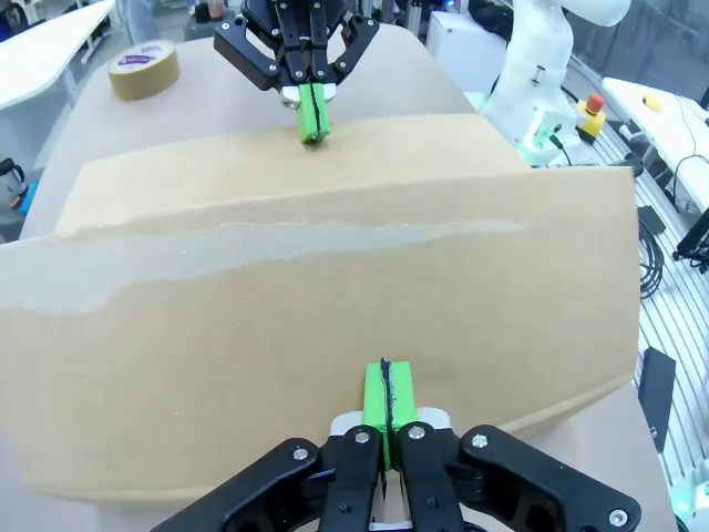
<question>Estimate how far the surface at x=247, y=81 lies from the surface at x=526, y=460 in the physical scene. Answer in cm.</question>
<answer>56.5</answer>
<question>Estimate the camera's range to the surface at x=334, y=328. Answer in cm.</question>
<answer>19.8</answer>
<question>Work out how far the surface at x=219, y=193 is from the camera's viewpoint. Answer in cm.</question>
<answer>24.1</answer>
